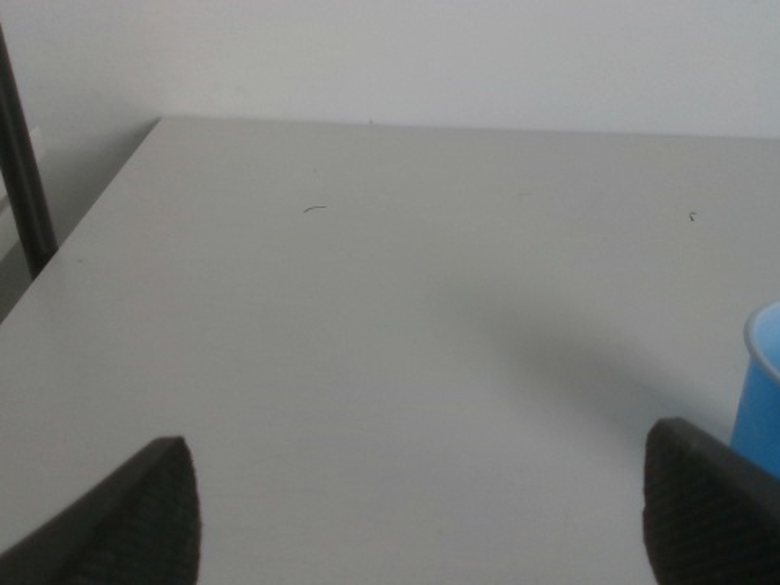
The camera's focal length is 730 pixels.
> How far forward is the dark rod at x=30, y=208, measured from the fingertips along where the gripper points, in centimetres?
30.9 cm
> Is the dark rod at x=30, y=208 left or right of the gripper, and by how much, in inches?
Left by 8.4 in
